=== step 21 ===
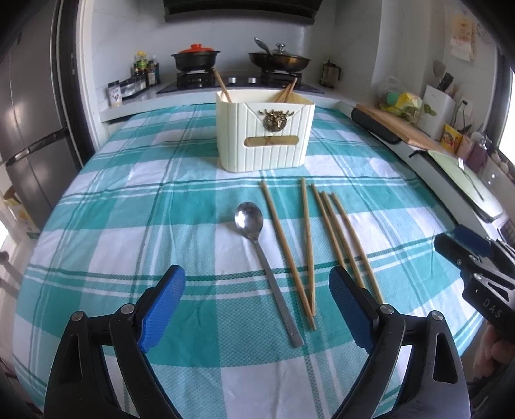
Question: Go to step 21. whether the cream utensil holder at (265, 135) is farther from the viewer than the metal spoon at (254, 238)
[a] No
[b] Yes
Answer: b

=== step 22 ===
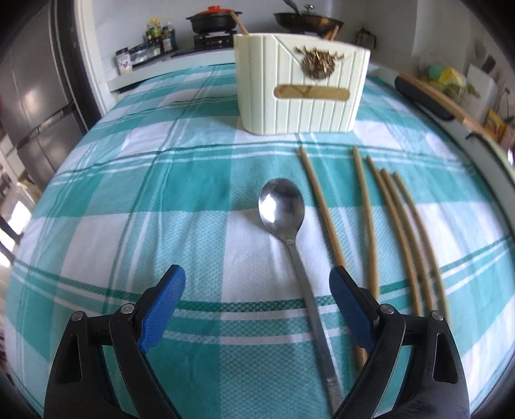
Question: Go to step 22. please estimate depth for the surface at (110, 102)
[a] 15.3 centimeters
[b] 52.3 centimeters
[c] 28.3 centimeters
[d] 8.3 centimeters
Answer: b

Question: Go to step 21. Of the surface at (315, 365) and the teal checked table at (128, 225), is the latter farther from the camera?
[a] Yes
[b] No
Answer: a

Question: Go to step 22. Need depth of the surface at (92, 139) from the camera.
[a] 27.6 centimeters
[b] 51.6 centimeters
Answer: a

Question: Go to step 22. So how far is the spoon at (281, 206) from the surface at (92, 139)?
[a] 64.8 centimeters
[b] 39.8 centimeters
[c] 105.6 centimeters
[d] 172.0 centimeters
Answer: b

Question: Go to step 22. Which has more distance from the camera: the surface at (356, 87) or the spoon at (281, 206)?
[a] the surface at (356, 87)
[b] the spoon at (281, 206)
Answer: a

